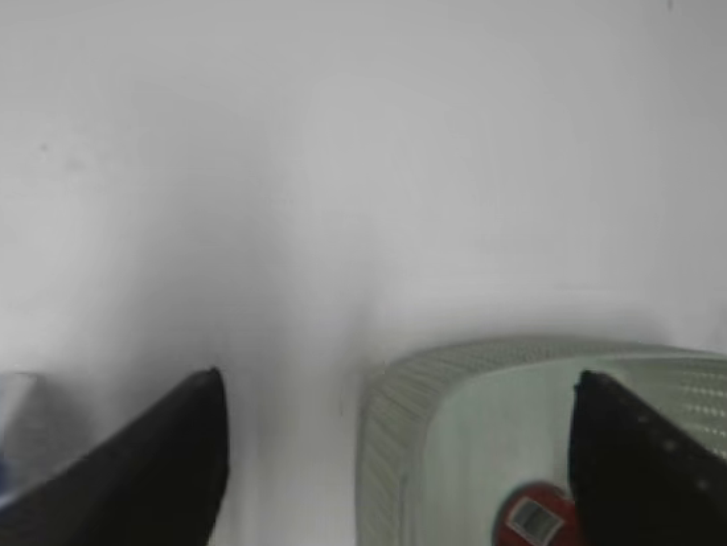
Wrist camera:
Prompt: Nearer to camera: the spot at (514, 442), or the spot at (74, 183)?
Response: the spot at (74, 183)

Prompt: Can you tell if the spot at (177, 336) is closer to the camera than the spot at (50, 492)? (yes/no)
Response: no

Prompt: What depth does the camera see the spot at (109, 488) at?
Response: 8.2 cm

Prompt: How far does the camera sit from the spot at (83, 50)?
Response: 26.7 cm

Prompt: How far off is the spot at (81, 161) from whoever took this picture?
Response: 27.0 cm

